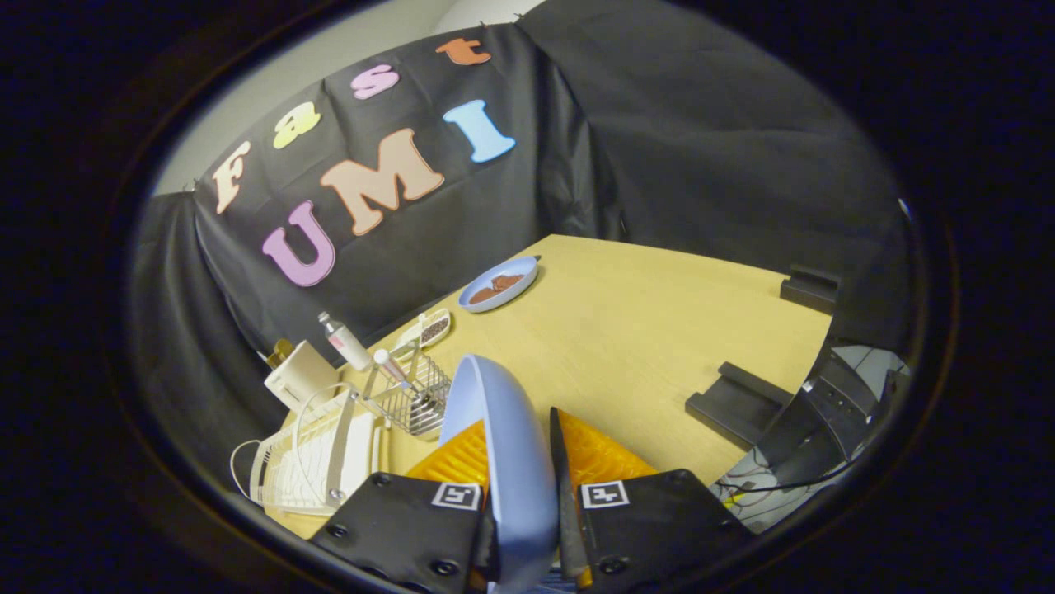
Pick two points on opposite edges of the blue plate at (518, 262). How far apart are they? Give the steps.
Real size ≈ 21.2 cm
Edges: (462, 307), (537, 262)
Apparent size = sqrt((537 - 462)^2 + (307 - 262)^2) = 87 px
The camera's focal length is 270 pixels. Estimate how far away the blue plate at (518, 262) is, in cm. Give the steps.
Depth = focal length * real size / apparent size = 270 * 21.2 / 87 = 65.8 cm
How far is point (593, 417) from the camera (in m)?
0.232
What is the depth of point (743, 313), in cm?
25.4
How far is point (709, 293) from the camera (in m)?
0.317
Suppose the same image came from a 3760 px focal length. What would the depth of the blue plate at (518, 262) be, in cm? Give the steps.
Depth = focal length * real size / apparent size = 3760 * 21.2 / 87 = 916.2 cm
